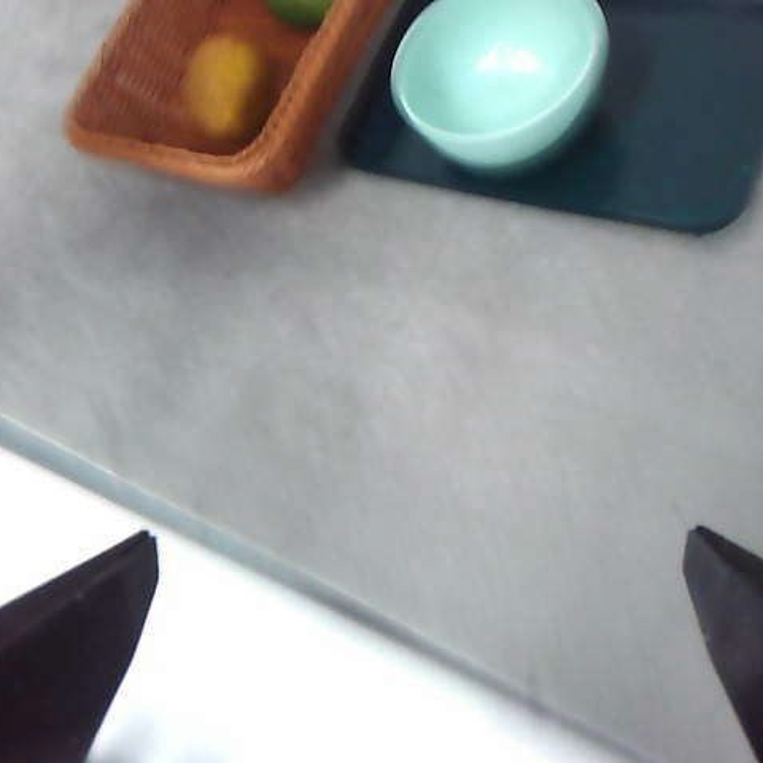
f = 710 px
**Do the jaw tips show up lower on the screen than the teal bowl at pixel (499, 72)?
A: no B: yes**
B

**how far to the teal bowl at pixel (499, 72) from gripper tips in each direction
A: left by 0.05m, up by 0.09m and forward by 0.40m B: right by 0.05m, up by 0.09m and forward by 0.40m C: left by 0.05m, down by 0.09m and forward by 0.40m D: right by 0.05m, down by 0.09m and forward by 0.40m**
B

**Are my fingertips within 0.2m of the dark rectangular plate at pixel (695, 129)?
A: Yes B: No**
B

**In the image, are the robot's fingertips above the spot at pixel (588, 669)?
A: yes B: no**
A

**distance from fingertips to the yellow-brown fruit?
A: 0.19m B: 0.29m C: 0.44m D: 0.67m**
C

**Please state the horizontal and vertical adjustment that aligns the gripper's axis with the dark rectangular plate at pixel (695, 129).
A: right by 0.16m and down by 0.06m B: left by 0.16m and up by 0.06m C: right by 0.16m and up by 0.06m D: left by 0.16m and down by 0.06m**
C

